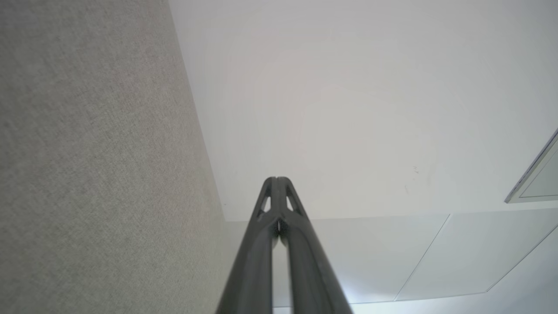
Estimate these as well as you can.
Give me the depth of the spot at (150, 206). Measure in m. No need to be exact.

That's 0.23 m.

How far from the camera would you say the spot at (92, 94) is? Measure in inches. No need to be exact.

Somewhere near 7 in.

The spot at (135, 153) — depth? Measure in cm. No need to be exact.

Depth: 21 cm.

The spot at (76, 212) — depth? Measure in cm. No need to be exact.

Its depth is about 15 cm.

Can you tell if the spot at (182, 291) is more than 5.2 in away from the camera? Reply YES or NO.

YES

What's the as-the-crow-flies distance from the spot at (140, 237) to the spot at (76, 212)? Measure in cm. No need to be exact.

approx 8 cm

